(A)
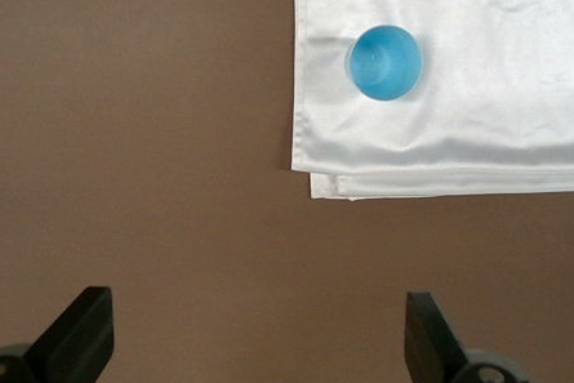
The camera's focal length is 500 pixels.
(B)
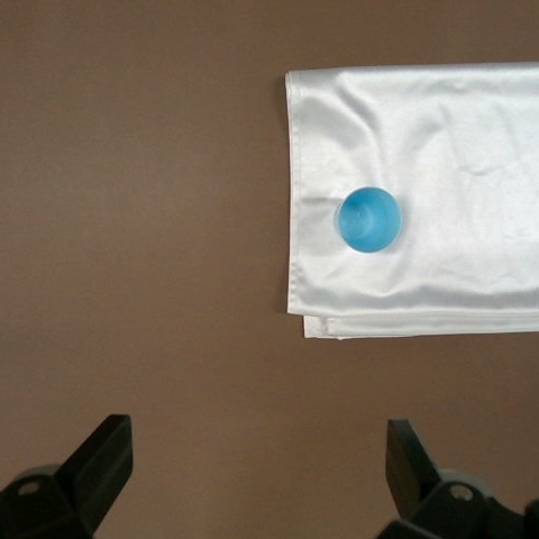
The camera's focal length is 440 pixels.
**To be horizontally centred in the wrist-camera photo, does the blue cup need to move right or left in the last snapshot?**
left

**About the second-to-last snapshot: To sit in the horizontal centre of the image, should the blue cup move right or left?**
left

